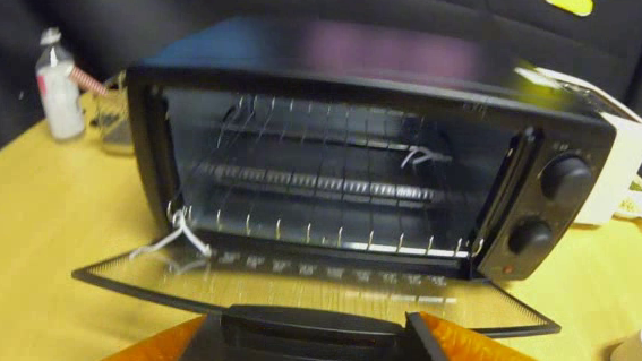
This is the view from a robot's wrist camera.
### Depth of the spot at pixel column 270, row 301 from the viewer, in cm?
28.0 cm

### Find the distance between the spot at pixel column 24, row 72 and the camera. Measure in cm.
62.2 cm

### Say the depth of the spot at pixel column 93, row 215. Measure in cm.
35.1 cm

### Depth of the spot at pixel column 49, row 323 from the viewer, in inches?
8.9 in

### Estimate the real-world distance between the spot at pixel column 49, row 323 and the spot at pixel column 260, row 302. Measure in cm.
18.9 cm

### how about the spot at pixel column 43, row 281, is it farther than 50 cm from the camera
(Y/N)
N

